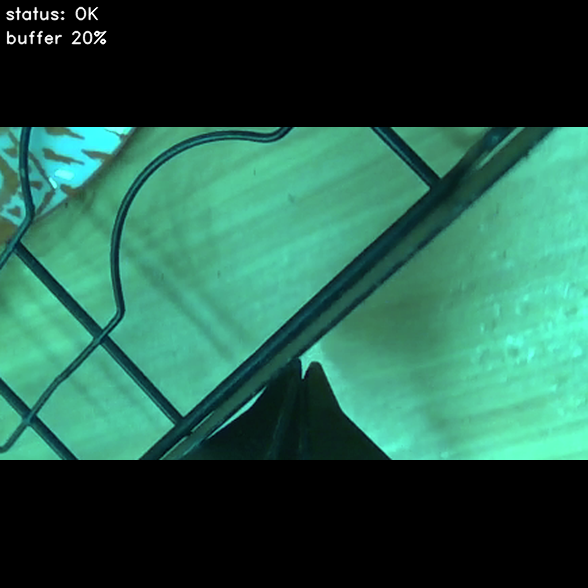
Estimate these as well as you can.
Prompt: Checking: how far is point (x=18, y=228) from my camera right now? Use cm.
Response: Approximately 17.3 cm

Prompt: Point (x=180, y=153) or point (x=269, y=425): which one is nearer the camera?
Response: Point (x=269, y=425)

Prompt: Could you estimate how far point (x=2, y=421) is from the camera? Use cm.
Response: Approximately 21.1 cm

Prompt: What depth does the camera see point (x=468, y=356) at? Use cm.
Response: Approximately 15.3 cm

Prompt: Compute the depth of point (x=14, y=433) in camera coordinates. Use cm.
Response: Approximately 20.8 cm

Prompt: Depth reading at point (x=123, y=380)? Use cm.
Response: Approximately 19.0 cm

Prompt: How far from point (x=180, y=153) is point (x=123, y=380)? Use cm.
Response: Approximately 7.5 cm

